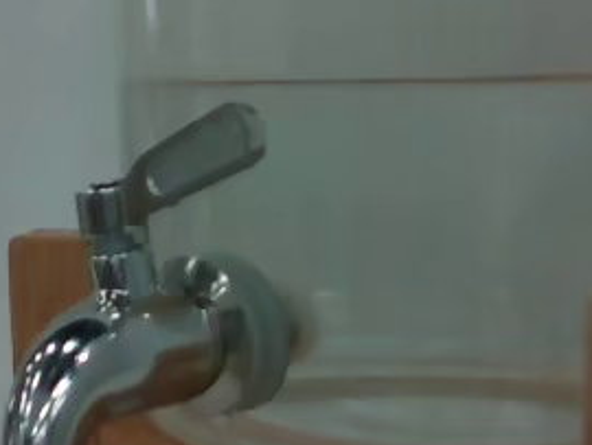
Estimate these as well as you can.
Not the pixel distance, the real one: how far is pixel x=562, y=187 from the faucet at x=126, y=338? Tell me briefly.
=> The vector from pixel x=562, y=187 to the faucet at x=126, y=338 has a length of 9.0 centimetres.
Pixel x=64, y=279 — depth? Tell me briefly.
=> Seen from the camera, pixel x=64, y=279 lies at a depth of 34.1 centimetres.
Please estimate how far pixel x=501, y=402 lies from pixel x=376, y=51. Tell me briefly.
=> Pixel x=501, y=402 and pixel x=376, y=51 are 7.3 centimetres apart.
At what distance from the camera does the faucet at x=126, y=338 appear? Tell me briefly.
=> From the lens, the faucet at x=126, y=338 is about 25.1 centimetres away.
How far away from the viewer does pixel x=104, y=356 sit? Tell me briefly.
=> Looking through the camera, pixel x=104, y=356 is about 24.8 centimetres away.
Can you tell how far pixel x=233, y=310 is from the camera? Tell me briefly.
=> The estimated depth of pixel x=233, y=310 from the camera is 26.0 centimetres.
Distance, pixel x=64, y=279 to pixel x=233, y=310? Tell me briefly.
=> A string stretched from pixel x=64, y=279 to pixel x=233, y=310 would measure 9.3 centimetres.
